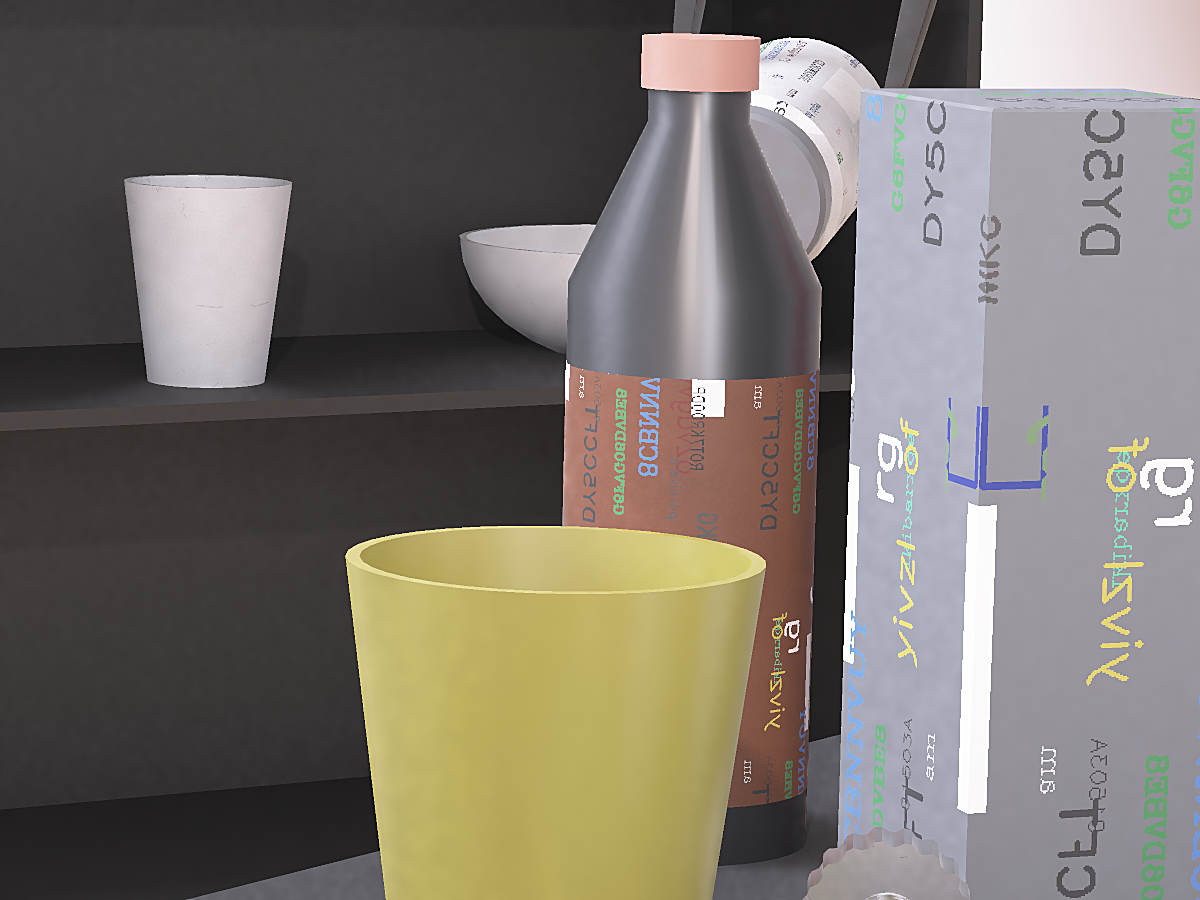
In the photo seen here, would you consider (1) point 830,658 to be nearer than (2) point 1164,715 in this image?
No

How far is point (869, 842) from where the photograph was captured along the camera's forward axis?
1029 millimetres

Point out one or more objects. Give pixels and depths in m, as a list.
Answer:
- bottle (708,390): 1.148 m

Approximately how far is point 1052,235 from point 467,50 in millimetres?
1108

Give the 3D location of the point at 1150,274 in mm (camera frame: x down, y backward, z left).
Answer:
(-41, -1066, -127)

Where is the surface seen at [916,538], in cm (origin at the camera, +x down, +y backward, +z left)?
(2.1, -109.0, -7.5)

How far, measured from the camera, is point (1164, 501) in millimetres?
1075

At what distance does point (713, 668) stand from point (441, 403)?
3.164 feet

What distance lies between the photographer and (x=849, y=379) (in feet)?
6.646

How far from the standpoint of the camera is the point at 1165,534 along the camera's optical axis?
3.531 ft

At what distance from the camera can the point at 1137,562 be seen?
1075 mm

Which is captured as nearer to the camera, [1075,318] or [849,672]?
[1075,318]

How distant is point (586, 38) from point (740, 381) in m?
1.038

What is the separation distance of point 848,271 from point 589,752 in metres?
1.183

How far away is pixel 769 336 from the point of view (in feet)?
3.778

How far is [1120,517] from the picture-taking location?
1.071 metres

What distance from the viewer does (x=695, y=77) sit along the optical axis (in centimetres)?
115.4

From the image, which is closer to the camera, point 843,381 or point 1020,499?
point 1020,499
